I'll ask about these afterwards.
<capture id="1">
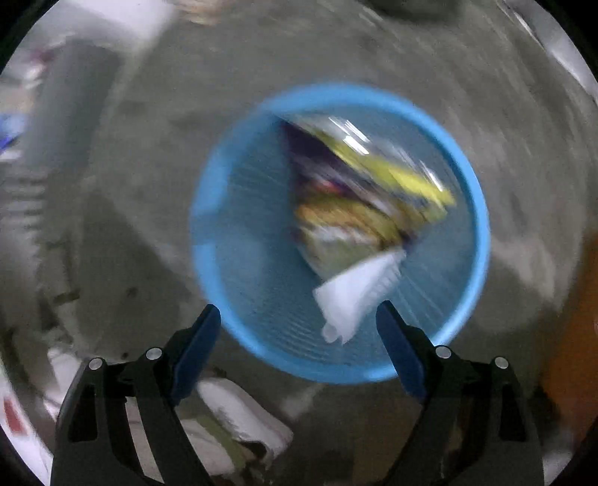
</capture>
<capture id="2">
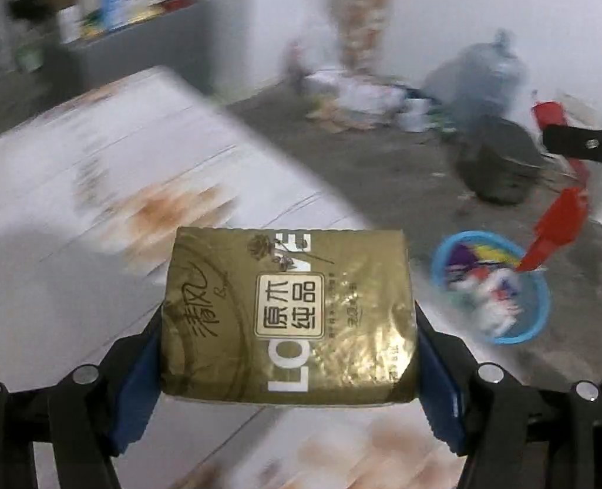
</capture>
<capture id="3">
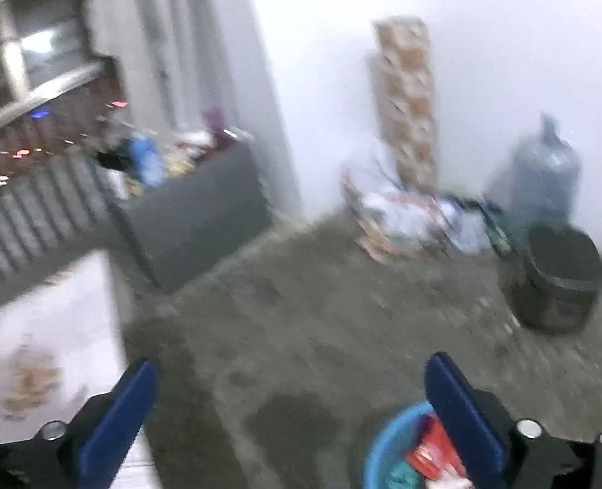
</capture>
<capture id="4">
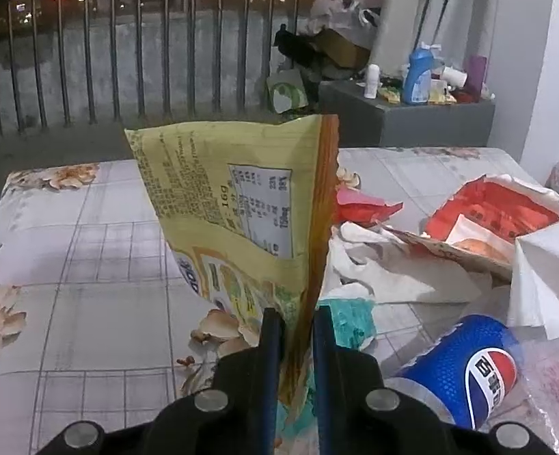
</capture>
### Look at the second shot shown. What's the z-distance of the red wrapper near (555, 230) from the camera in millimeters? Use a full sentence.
Along the camera's viewing axis, the red wrapper near (555, 230) is 203mm out.

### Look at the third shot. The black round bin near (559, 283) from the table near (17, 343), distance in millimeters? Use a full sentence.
Going straight from the black round bin near (559, 283) to the table near (17, 343) covers 1074mm.

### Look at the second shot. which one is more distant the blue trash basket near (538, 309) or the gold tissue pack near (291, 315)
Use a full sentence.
For the blue trash basket near (538, 309) versus the gold tissue pack near (291, 315), the deeper object is the blue trash basket.

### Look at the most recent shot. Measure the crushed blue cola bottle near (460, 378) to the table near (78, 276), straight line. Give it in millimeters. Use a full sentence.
A string stretched from the crushed blue cola bottle near (460, 378) to the table near (78, 276) would measure 329mm.

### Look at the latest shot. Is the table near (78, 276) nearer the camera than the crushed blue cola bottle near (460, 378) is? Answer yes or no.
No.

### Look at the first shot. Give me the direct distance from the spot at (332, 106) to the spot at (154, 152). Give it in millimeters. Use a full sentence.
The straight-line distance between the spot at (332, 106) and the spot at (154, 152) is 332mm.

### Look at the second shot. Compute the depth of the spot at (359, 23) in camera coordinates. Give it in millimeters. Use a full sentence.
The distance between the lens and the spot at (359, 23) is 1317mm.

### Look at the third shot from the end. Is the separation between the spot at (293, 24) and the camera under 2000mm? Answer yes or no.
Yes.

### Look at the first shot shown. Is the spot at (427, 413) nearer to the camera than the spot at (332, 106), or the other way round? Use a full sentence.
The nearer to the camera, of the spot at (332, 106) and the spot at (427, 413), is the spot at (427, 413).

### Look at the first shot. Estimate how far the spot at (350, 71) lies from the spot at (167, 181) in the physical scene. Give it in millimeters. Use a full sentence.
The segment joining the spot at (167, 181) and the spot at (350, 71) has a length of 341mm.

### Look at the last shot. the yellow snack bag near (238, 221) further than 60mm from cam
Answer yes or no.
Yes.

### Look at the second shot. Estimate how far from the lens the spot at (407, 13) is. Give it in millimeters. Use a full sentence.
In camera coordinates, the spot at (407, 13) has a depth of 1298mm.

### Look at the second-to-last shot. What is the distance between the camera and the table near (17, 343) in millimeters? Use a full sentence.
The camera sees the table near (17, 343) at a depth of 364mm.

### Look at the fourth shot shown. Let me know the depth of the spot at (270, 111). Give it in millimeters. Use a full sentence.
The photo places the spot at (270, 111) at a depth of 2427mm.

